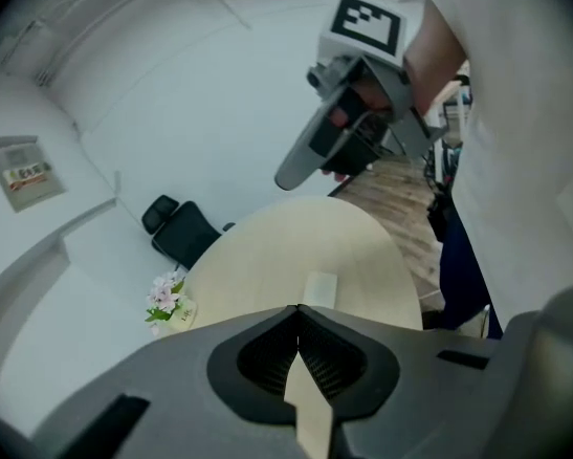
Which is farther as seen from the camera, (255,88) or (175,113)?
(255,88)

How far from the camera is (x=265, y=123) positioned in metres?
1.271

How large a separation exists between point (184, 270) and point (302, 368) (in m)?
1.403

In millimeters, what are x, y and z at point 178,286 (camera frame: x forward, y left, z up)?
(517, 407, -217)

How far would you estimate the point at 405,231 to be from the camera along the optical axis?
1099mm

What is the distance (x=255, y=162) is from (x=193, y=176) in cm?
55.7

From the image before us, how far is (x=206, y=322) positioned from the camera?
43.9 centimetres

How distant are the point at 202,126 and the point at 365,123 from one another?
57.28 inches

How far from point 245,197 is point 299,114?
0.972m

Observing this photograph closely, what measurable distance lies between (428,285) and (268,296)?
102.6cm

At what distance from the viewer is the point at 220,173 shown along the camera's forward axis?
128.9 centimetres

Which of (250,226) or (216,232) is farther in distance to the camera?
(216,232)

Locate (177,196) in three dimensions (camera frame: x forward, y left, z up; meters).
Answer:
(1.210, 0.946, 0.283)

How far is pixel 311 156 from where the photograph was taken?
125 mm

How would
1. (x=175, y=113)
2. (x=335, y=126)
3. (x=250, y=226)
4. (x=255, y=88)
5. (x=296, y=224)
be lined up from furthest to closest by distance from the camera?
(x=255, y=88), (x=175, y=113), (x=250, y=226), (x=296, y=224), (x=335, y=126)

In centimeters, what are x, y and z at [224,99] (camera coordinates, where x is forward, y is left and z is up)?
(106.7, 53.1, 110.4)

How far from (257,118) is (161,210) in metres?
1.133

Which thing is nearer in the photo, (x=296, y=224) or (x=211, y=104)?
(x=296, y=224)

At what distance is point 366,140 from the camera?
0.435 ft

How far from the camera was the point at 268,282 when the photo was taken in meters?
0.418

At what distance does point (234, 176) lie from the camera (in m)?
1.344

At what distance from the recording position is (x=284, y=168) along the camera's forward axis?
136mm

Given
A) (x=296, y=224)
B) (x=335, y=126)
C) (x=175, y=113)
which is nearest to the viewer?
(x=335, y=126)
